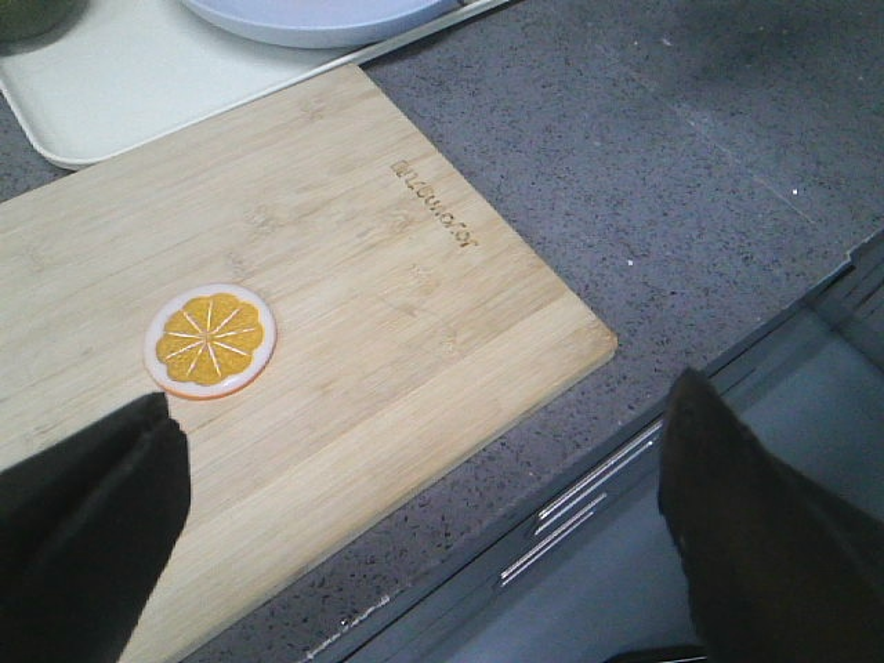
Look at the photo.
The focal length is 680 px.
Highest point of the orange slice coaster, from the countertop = 1.9cm
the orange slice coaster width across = 5.6cm
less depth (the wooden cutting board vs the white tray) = The wooden cutting board
